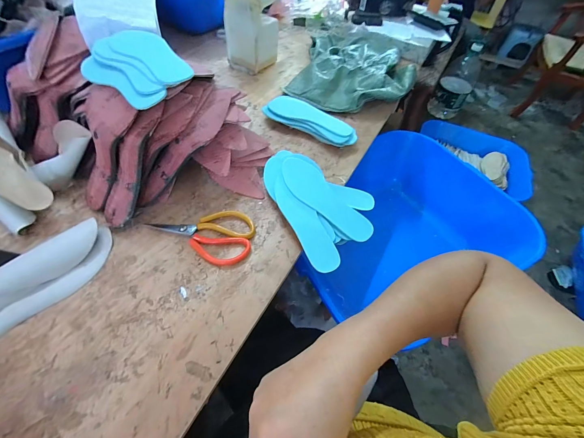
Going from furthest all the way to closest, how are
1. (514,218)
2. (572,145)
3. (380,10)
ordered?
(572,145)
(380,10)
(514,218)

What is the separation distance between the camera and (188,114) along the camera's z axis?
1.491 feet

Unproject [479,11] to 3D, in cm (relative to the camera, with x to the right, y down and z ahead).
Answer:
(142.8, -157.7, 201.1)

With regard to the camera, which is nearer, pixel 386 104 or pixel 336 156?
pixel 336 156

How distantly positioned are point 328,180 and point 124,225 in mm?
397

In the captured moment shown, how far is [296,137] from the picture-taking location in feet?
2.13

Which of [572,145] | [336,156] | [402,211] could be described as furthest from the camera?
[572,145]

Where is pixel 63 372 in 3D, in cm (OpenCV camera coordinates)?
(-29.5, 19.8, 34.1)

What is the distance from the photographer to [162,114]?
1.405 ft

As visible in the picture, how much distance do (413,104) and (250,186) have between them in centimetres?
132.2

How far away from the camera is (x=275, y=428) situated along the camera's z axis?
0.18 metres

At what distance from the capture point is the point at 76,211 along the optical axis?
0.48 m

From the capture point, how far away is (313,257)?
1.450 feet

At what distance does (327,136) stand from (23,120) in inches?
24.67

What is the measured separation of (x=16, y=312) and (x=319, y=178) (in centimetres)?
51.4

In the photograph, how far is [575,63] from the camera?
1691mm

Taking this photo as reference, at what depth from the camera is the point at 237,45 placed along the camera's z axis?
765 mm

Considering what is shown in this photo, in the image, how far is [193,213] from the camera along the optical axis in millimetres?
500

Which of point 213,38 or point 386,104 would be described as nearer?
point 386,104

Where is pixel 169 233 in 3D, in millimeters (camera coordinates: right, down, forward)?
(-217, 26, 467)

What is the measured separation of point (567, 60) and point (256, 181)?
2398 millimetres

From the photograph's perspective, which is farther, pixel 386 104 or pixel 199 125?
pixel 386 104

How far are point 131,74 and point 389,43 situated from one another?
2.914 ft
